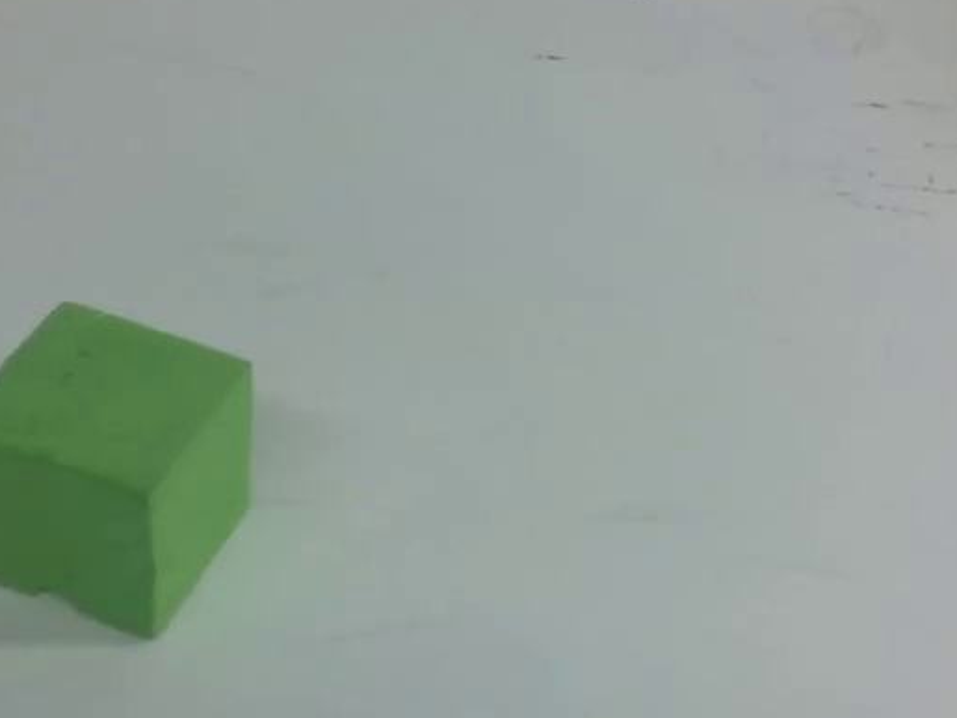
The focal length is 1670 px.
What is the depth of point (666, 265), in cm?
36.0
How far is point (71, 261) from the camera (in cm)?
34.4
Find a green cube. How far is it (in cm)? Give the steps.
Pixel: (103, 423)
Opposite edges: (50, 593), (148, 328)
Apparent span = √((148 - 50)² + (593 - 328)²) = 283 px
Physical span ≈ 4.6 cm
Distance from the camera = focal length · physical span / apparent span = 1670 · 4.6 / 283 = 27.1 cm
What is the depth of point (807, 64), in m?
0.425
